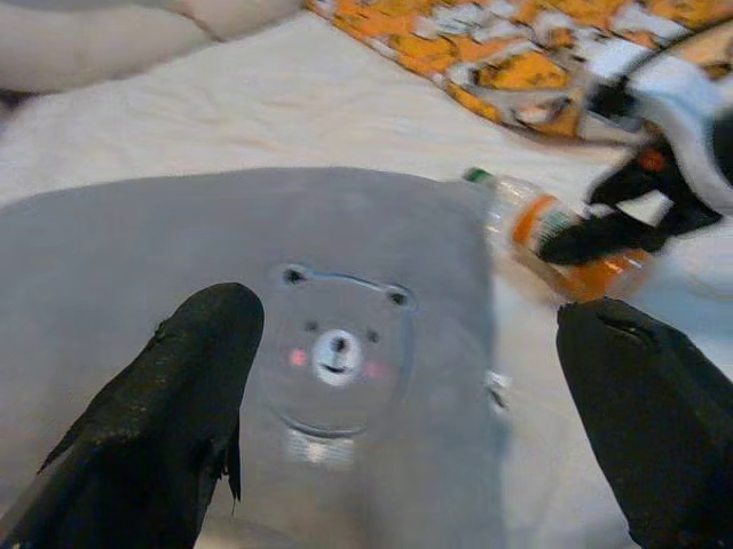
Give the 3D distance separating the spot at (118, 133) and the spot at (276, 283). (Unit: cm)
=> 73
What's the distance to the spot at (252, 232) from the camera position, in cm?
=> 27
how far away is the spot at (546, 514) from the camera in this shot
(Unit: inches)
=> 12
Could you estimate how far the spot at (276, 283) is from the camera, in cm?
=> 25
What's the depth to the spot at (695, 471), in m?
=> 0.06
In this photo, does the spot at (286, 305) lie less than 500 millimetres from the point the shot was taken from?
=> Yep
